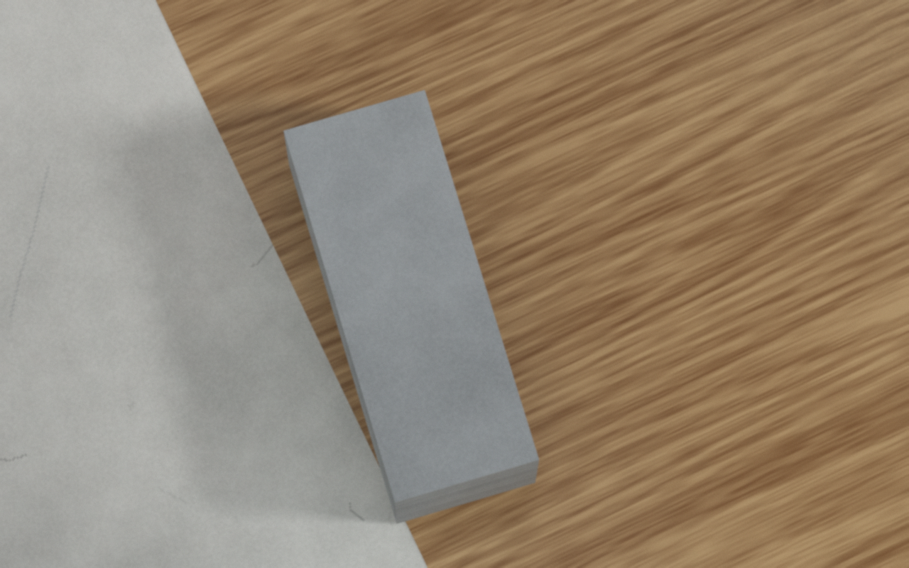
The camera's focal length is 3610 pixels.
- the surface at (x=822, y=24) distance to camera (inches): 39.0
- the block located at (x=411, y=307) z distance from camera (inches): 36.9
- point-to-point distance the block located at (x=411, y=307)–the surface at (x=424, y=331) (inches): 0.3
